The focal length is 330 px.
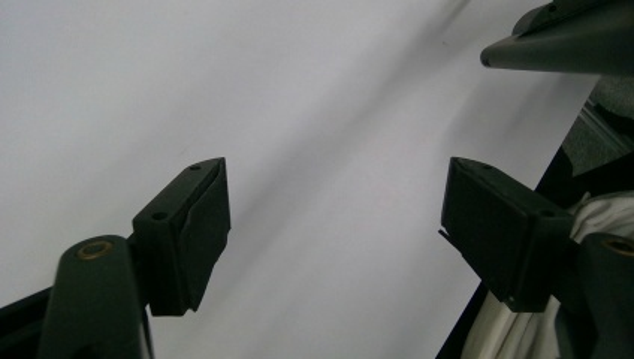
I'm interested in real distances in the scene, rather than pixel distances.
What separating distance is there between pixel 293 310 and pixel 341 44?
0.583ft

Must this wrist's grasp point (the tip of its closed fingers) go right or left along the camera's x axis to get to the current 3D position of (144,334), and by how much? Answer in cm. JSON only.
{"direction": "left", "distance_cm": 3.7}

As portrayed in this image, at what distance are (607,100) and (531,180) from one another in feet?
4.22

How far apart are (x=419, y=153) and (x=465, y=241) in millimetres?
136

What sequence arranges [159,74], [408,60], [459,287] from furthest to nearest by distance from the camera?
[408,60], [459,287], [159,74]

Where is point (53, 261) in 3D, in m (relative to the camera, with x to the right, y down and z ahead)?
(-0.137, 0.042, 0.167)

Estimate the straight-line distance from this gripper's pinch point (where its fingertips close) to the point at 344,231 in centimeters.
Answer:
9.8

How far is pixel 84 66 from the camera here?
0.19 meters

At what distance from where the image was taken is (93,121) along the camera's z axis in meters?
0.18

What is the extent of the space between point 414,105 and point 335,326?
0.16 meters

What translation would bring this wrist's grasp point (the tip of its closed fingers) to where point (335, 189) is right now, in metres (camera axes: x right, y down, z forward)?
(0.002, 0.004, 0.096)

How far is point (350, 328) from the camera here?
0.20m

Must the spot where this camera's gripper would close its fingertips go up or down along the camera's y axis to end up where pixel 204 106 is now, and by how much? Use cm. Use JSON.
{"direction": "up", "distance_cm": 4.6}

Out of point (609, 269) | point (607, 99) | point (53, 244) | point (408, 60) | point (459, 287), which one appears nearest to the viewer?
point (609, 269)

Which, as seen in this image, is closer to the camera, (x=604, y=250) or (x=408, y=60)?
(x=604, y=250)

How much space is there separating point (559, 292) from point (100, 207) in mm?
202

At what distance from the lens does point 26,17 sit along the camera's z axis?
0.605 feet

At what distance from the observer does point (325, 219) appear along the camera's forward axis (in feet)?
0.67

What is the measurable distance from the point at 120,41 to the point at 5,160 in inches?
3.54

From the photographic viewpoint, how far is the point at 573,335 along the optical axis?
6.6 centimetres

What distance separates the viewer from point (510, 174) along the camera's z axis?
0.24m

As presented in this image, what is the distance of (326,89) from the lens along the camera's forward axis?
0.715 feet

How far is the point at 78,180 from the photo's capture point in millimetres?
176

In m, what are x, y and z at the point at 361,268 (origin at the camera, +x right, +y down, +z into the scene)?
(0.028, 0.055, 0.203)

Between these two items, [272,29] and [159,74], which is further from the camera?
[272,29]

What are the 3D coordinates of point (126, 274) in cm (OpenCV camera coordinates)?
(-3.6, 1.8, 6.1)

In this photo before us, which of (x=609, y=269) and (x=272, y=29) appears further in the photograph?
(x=272, y=29)
